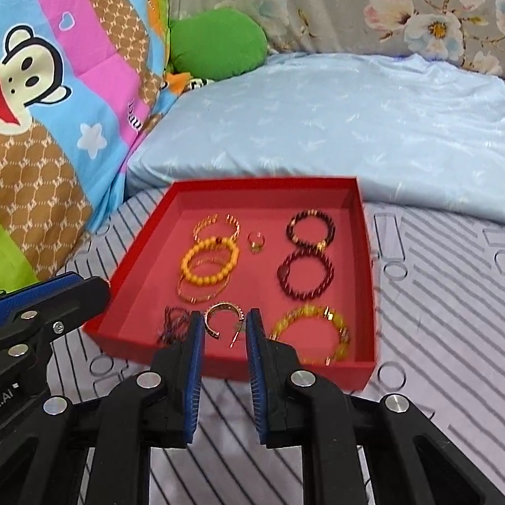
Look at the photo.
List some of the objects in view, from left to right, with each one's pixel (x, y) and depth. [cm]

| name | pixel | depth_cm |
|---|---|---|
| red tray | [144, 283] | 34.2 |
| gold bangle | [212, 243] | 35.5 |
| green pillow | [222, 43] | 83.7 |
| gold ring | [256, 240] | 36.1 |
| dark red bead bracelet | [283, 273] | 30.9 |
| gold bangle | [309, 310] | 26.9 |

